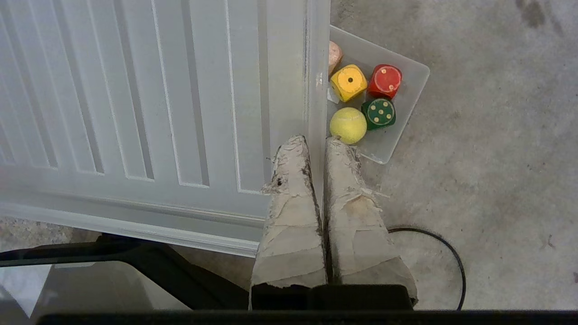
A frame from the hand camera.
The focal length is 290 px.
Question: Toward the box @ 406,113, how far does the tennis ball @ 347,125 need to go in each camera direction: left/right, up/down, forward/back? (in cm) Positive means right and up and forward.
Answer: (9.4, 1.7, -2.0)

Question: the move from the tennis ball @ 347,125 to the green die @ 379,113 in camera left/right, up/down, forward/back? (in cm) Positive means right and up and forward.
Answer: (5.4, 2.0, 0.0)

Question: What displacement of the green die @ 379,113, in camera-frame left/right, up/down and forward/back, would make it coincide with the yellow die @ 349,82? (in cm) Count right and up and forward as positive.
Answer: (-5.1, 5.5, 0.5)

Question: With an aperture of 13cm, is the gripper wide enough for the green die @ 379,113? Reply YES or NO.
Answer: YES

